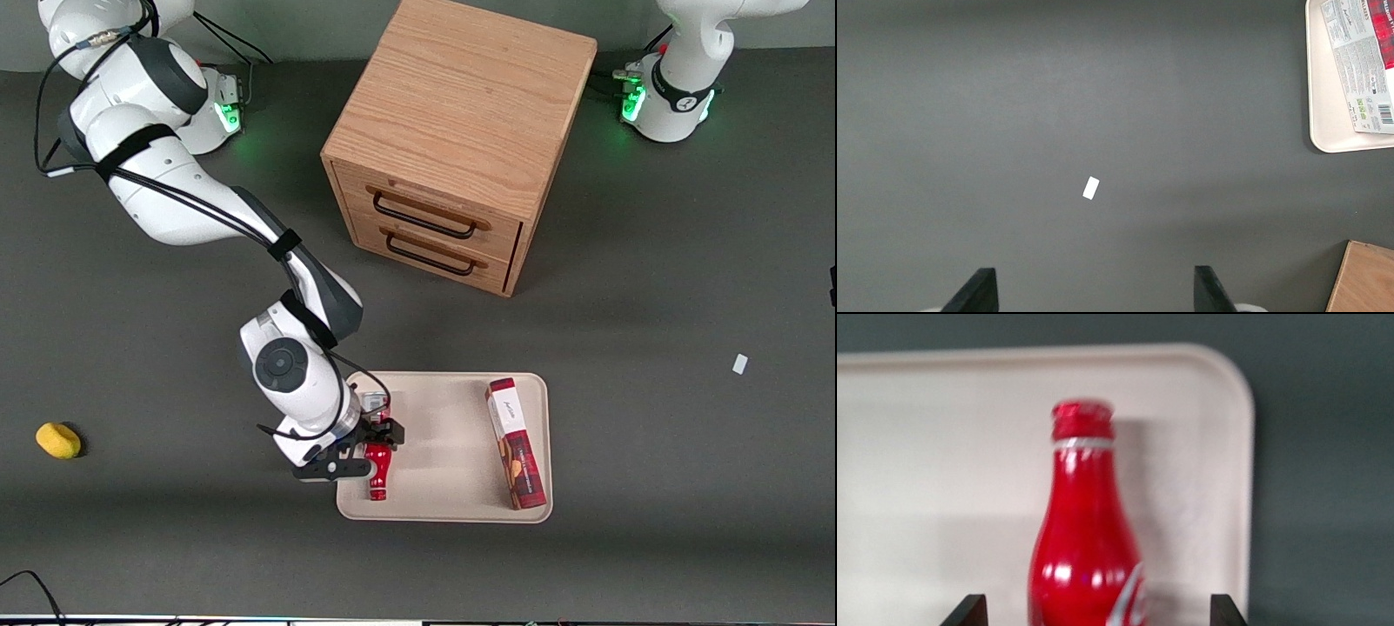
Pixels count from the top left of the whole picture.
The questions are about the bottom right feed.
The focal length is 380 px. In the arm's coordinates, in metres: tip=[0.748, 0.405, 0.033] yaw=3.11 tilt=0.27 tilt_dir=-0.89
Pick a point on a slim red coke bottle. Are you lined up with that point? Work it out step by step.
Slim red coke bottle: at (1085, 570)
Going straight down, the gripper lands at: (1099, 596)
Gap right in the picture: about -0.006 m
Gap up in the picture: about 0.011 m
Picture right, in the arm's axes = (cos(yaw), sin(yaw)) = (cos(3.11), sin(3.11)) = (-1.000, 0.032)
Picture up, in the arm's axes = (-sin(yaw), cos(yaw)) = (-0.032, -1.000)
Move = gap right * picture right + gap up * picture up = -0.006 * (-1.000, 0.032) + 0.011 * (-0.032, -1.000) = (0.006, -0.011) m
Target = tip + move = (0.748, 0.405) + (0.006, -0.011) = (0.754, 0.394) m
Distance to move = sqrt(0.006^2 + (-0.011)^2) = 0.013 m
Lined up (within 0.02 m)? 0.013 < 0.02, so yes
